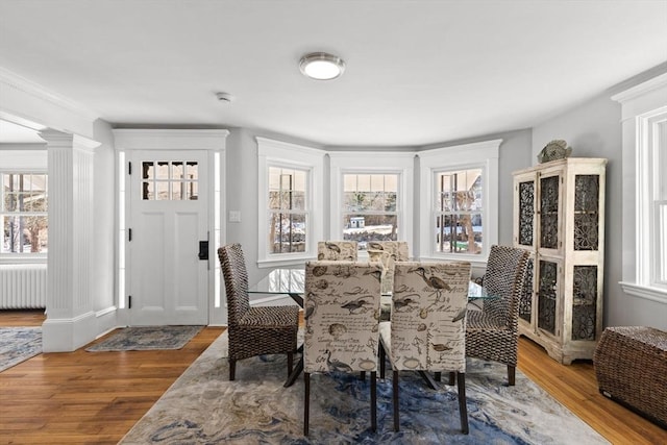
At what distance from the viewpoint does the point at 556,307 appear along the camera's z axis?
2846 mm

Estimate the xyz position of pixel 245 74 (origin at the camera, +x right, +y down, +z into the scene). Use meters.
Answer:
(-0.65, -1.10, 2.38)

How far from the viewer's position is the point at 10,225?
4.53 meters

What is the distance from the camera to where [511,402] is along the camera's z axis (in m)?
2.17

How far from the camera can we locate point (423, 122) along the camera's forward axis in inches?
140

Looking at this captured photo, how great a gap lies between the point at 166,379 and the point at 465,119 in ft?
12.1

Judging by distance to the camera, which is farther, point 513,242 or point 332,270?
point 513,242

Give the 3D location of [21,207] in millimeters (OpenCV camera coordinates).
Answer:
(-4429, -207, 4566)

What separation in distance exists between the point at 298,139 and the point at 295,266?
169 centimetres

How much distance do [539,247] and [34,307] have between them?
619cm

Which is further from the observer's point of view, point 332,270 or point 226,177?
point 226,177

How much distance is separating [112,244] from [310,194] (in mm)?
2432

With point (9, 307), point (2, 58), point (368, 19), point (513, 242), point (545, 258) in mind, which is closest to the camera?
point (368, 19)

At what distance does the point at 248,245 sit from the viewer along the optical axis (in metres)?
3.86

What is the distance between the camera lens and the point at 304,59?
2117 mm

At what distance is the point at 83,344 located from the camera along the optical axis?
10.4ft

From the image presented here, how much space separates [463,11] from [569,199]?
6.31 ft

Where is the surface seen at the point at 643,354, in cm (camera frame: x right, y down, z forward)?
(190, 81, 197)

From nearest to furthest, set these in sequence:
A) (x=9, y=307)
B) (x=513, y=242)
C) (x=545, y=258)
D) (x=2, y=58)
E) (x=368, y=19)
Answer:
(x=368, y=19) → (x=2, y=58) → (x=545, y=258) → (x=513, y=242) → (x=9, y=307)

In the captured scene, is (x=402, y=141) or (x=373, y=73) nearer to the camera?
(x=373, y=73)

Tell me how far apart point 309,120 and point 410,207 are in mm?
1989

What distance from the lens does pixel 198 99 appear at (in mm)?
2885

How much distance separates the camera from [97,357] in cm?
289
